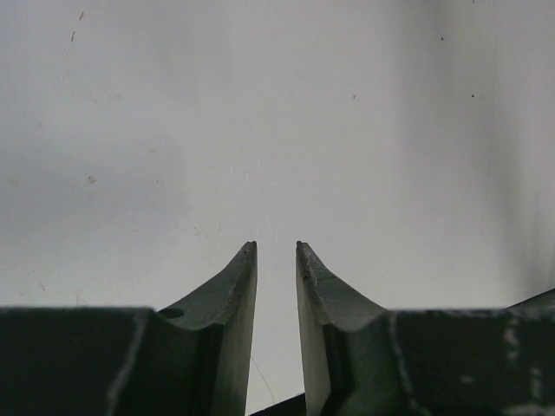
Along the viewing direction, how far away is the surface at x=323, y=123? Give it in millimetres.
235 millimetres
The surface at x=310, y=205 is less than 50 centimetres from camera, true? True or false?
true
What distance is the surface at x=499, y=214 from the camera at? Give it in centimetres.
34.1 centimetres
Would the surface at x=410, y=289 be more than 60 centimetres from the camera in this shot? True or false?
false
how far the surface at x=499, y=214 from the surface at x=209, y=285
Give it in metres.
0.351 metres
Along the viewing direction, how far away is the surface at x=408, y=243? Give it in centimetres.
29.3 centimetres
